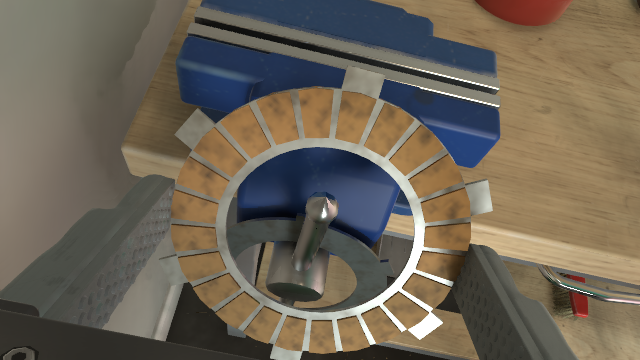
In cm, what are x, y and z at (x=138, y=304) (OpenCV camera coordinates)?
(-32.2, 22.1, 82.1)

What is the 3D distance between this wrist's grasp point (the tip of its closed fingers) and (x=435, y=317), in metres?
0.06

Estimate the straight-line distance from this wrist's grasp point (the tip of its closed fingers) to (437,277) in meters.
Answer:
0.05

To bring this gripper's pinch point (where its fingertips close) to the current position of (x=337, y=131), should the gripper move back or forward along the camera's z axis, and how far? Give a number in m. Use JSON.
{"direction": "back", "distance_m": 0.019}

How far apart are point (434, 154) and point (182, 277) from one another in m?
0.10

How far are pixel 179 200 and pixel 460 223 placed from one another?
0.314 feet

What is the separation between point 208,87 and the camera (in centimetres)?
20.0

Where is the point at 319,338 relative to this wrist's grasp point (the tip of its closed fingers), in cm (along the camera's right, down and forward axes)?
(0.0, 4.1, 1.4)

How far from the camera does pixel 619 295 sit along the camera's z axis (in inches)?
16.63

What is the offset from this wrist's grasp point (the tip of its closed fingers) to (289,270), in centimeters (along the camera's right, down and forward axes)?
(-1.4, 2.4, 5.8)

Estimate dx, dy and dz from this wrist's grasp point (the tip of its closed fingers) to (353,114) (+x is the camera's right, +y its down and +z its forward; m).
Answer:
(0.011, -0.040, -0.021)

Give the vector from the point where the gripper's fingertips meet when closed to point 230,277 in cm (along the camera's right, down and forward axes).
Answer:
(-3.2, 1.6, 0.4)

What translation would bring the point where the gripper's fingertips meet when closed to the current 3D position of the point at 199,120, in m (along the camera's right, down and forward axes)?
(-0.038, -0.038, -0.018)

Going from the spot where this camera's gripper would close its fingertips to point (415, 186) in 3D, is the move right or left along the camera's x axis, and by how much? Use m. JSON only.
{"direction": "right", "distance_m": 0.032}

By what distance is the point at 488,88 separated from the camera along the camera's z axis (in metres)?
0.21

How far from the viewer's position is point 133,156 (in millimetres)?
313

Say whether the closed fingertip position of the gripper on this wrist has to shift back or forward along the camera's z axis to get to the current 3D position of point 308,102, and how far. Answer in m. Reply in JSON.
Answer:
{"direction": "back", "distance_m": 0.022}

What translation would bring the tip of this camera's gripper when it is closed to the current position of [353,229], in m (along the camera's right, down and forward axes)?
(0.017, 0.005, 0.065)

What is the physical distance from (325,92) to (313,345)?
0.10 meters

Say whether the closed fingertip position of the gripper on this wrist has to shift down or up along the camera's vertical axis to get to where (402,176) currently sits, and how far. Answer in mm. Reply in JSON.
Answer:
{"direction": "up", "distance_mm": 21}
